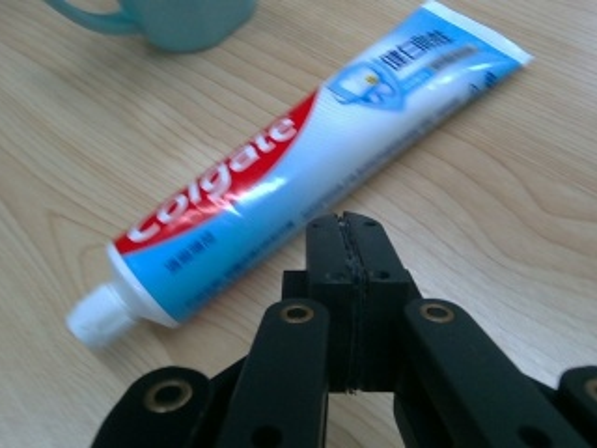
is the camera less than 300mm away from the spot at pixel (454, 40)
yes
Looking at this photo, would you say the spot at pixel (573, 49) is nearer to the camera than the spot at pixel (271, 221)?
no
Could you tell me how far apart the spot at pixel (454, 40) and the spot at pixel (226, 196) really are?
approximately 128mm
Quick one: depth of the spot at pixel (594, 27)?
approximately 190mm
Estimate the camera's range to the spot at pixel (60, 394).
approximately 152mm
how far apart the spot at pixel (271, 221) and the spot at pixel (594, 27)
approximately 184mm
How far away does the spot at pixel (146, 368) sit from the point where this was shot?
approximately 151mm
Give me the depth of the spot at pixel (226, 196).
approximately 138mm
